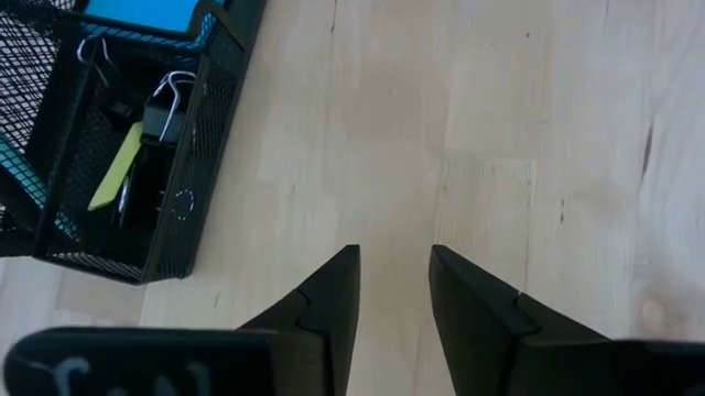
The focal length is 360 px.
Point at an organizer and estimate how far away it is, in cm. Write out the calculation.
Pixel: (86, 62)
Endpoints: (132, 23), (132, 283)
Span in the image = 283 − 23 = 260 px
True span ≈ 11.3 cm
Depth = focal length × true span / span in the image = 360 × 11.3 / 260 = 15.6 cm
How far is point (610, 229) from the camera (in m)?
0.172
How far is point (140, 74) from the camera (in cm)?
17.8
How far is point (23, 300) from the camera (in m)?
0.187
